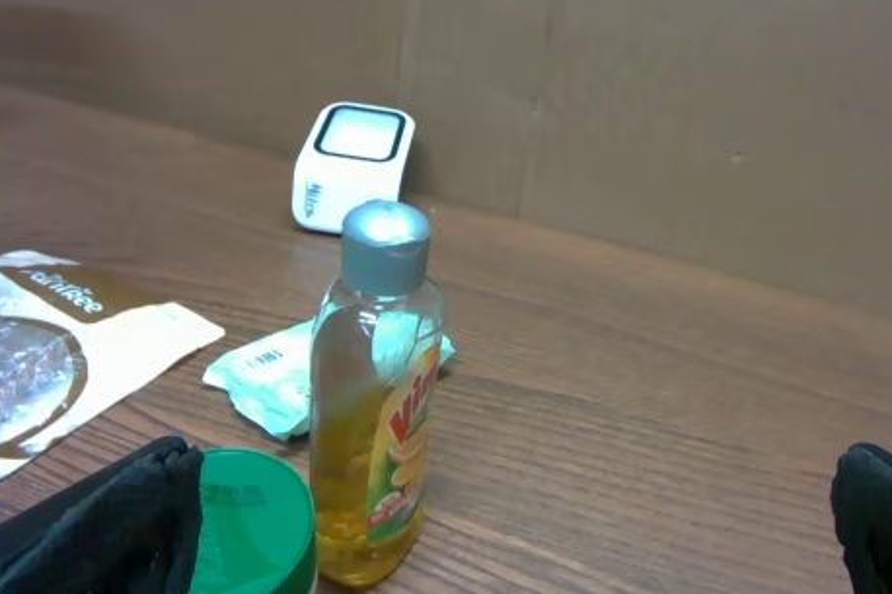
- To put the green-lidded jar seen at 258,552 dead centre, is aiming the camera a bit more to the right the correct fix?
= no
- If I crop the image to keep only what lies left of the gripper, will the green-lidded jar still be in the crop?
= yes
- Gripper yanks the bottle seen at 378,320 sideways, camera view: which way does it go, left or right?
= right
